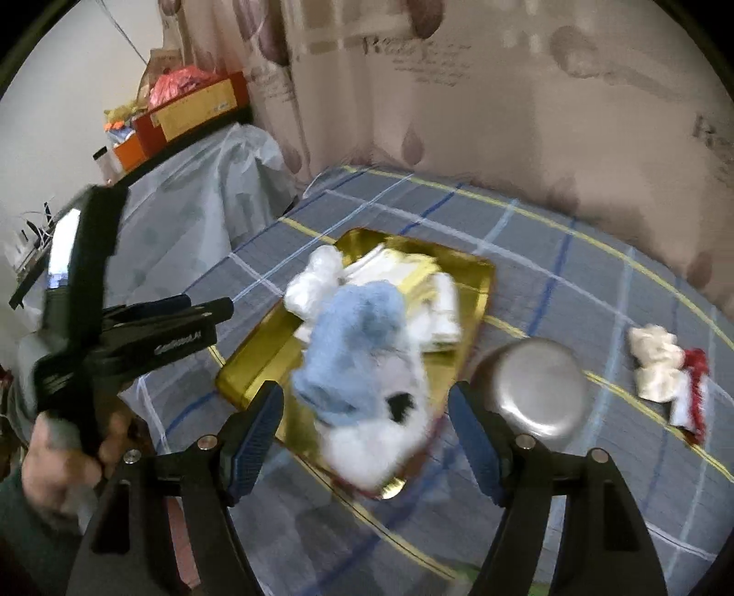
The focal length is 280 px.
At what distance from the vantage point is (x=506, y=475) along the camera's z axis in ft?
0.203

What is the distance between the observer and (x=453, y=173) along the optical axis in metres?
0.451

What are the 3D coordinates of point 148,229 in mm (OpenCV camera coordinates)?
(-594, -224, 582)

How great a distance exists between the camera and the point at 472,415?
0.086m

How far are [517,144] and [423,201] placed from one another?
0.184 meters

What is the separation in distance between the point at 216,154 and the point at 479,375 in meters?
0.840

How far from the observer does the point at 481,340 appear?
259 millimetres

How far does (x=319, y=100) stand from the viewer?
43.6 cm

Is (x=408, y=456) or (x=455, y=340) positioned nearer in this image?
(x=408, y=456)

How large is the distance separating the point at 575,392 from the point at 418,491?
14.3 cm

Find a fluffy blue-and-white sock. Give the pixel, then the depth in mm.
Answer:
(362, 367), 183 mm

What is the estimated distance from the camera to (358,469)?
0.518 ft

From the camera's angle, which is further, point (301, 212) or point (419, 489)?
point (301, 212)

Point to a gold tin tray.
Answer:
(258, 367)

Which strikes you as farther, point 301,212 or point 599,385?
point 301,212

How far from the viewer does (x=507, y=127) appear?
12.20 inches

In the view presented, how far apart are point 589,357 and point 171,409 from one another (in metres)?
0.446

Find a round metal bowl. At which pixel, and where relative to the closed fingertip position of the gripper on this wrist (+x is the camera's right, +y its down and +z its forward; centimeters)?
(537, 390), offset (12.7, 2.3, 4.7)

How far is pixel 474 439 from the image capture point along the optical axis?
0.268 ft

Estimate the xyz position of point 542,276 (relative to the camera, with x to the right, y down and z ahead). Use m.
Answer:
(0.215, -0.042, 0.295)
